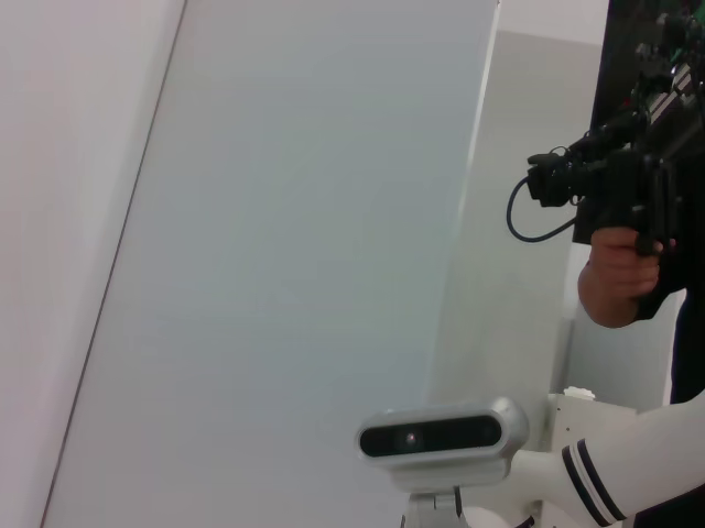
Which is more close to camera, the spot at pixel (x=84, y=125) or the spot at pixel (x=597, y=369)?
the spot at pixel (x=84, y=125)
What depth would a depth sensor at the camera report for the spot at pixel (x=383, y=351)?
29.9 inches
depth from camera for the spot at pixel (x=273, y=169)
32.6 inches
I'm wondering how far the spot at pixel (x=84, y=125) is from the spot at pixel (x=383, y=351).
16.1 inches
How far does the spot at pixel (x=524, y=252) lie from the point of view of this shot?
70.3 inches
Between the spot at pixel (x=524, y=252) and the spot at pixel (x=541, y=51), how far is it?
22.4 inches
